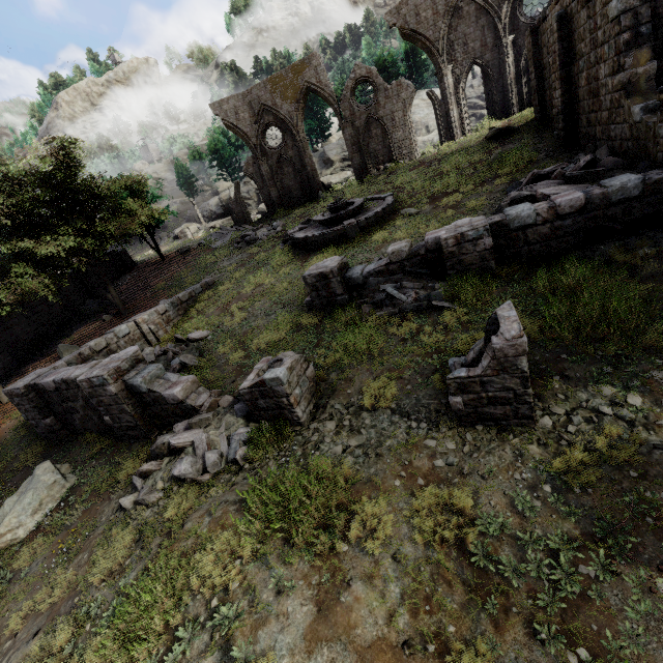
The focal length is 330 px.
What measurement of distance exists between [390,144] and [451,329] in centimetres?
2374

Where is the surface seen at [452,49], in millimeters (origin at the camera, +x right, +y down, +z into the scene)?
(8573, -20052, 23547)

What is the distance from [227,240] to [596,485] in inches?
1105

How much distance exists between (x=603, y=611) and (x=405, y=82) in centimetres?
3042

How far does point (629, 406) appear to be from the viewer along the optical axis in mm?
5535

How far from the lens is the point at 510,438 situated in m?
5.83

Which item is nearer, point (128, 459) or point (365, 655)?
point (365, 655)

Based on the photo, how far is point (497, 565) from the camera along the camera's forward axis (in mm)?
4594

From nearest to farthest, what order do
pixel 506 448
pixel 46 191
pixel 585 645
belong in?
pixel 585 645 < pixel 506 448 < pixel 46 191

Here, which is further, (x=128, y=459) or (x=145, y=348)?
(x=145, y=348)

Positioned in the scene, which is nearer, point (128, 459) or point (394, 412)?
point (394, 412)

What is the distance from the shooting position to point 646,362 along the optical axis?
5.94 meters

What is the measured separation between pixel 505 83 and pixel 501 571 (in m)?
29.9

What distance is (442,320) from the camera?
29.3 feet

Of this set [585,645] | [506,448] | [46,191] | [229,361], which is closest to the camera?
[585,645]

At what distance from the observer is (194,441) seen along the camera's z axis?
8.02m

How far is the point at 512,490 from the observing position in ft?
17.2

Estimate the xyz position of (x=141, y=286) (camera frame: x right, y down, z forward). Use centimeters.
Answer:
(-1483, -352, 2586)

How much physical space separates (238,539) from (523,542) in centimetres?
424

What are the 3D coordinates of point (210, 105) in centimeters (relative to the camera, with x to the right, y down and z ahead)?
(-990, -1857, 2720)

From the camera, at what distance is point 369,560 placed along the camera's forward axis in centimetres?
479

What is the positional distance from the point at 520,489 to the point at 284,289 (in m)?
12.0

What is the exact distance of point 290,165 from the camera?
95.9 ft
